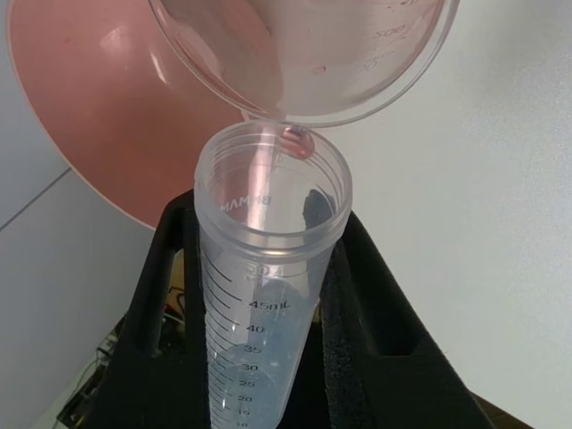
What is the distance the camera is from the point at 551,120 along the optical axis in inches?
8.67

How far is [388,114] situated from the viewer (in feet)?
0.835

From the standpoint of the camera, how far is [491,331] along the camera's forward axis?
12.78 inches

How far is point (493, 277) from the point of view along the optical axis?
294mm

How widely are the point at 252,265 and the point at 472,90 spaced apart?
0.167 metres

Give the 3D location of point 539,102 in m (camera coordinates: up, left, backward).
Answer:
(0.046, -0.103, -0.218)

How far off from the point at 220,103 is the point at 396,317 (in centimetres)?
21.7

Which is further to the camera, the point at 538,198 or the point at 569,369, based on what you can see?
the point at 569,369

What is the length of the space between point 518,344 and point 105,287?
482mm

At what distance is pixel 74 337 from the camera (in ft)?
1.976

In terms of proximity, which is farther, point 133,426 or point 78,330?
point 78,330

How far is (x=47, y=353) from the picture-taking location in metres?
0.545

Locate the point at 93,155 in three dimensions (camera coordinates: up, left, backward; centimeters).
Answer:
(3.6, 11.6, -28.1)

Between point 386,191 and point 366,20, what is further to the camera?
point 386,191

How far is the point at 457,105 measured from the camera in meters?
0.234

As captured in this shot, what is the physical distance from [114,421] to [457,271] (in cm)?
26.9

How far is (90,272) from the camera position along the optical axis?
0.556 m

